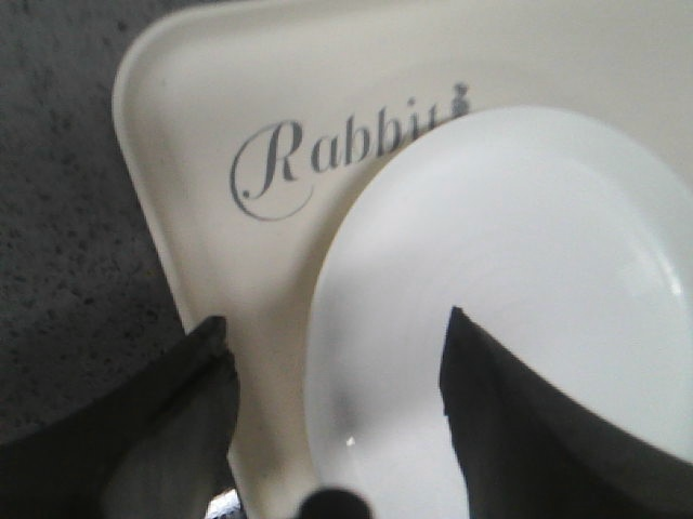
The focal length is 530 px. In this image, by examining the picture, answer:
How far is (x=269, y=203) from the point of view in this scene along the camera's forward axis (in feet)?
0.585

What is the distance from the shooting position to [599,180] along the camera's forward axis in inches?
8.67

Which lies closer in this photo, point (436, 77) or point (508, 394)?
point (508, 394)

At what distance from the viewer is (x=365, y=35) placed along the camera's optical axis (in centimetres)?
19.8

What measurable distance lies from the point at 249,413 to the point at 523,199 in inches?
5.11

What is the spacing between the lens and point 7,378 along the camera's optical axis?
5.89 inches

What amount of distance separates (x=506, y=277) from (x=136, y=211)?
0.133 m

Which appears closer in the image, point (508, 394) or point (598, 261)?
point (508, 394)

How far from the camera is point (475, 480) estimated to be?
0.101 metres

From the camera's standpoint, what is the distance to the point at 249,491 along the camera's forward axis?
158 mm

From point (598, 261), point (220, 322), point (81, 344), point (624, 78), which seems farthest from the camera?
point (624, 78)

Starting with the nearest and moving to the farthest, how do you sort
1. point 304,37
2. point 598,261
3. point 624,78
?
point 304,37, point 598,261, point 624,78

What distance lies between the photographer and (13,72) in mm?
162

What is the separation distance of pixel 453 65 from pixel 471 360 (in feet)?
0.456

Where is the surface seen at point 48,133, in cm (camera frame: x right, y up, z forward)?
(-9.1, 3.1, 16.3)

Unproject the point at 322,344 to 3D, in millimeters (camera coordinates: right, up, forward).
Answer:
(-8, -35, 168)

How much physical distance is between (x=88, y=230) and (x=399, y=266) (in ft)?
0.332

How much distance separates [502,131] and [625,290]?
3.34 inches

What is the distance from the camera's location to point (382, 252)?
0.609 feet

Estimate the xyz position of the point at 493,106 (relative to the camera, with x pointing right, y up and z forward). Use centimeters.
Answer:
(5.8, 5.1, 21.2)

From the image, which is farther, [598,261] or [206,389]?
[598,261]

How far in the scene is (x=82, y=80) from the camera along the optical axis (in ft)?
0.553

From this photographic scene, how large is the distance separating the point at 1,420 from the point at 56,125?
87 millimetres
